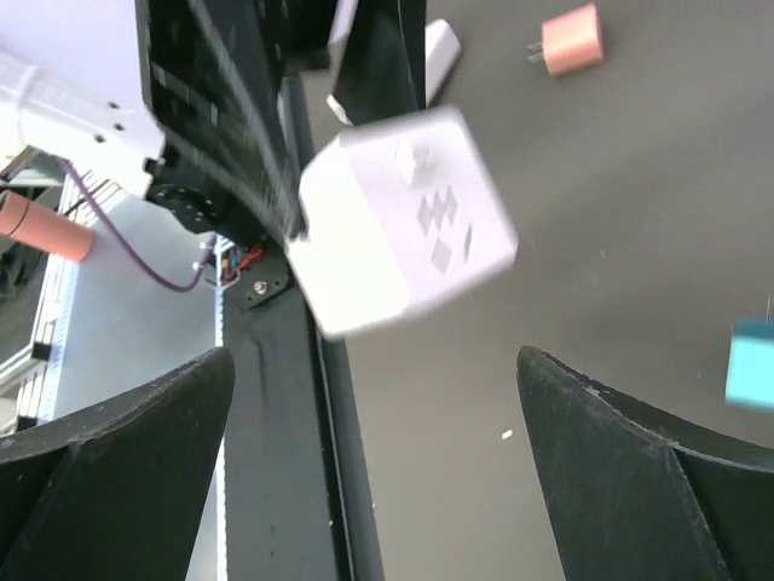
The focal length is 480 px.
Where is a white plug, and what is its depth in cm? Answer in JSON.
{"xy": [396, 245], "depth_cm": 14.5}
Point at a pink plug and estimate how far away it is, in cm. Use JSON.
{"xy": [571, 45], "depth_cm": 38.1}
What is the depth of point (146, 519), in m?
0.094
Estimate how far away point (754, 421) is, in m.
0.255
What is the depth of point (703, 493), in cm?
6.4
